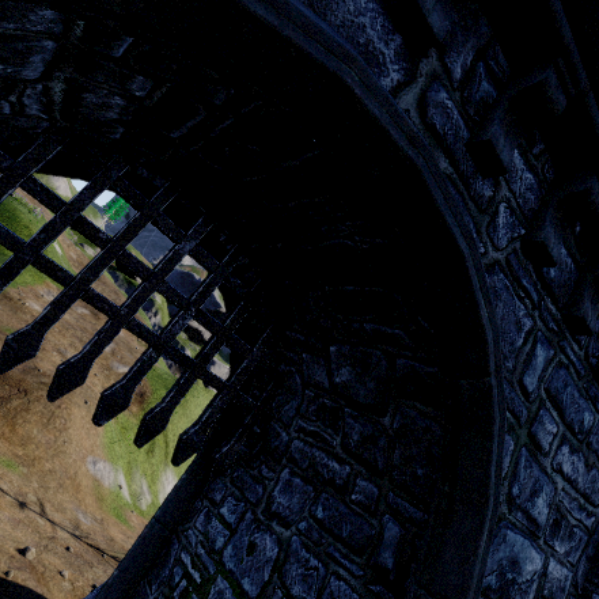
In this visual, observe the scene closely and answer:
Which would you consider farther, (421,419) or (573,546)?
(573,546)

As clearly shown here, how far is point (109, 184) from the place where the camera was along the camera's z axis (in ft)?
14.9

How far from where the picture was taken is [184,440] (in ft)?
16.9

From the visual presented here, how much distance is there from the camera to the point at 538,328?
363cm

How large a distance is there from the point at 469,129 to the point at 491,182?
44 centimetres

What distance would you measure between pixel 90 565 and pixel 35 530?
1.66m

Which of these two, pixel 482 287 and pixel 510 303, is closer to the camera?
pixel 482 287

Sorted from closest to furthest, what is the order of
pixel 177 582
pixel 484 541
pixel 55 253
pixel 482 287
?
1. pixel 482 287
2. pixel 484 541
3. pixel 177 582
4. pixel 55 253

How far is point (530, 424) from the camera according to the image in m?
3.68

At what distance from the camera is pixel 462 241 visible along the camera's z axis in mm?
2648

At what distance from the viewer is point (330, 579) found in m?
3.98

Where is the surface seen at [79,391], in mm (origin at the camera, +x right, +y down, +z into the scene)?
(-9564, 4077, 20622)

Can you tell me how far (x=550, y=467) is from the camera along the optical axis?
155 inches

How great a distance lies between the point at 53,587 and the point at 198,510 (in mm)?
6552

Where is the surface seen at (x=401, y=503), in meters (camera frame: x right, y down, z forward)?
(0.90, 1.76, 3.70)

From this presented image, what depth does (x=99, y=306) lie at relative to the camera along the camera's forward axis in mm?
4612

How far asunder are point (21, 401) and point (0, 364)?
15715 mm

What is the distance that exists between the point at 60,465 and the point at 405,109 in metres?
18.6

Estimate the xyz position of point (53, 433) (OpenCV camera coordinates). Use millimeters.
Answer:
(-9122, 5068, 17716)

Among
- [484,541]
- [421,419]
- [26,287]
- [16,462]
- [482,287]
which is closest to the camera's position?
[482,287]

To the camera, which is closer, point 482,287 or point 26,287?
point 482,287

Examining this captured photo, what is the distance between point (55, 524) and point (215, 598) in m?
10.9

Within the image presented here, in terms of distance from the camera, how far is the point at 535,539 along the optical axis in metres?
3.89
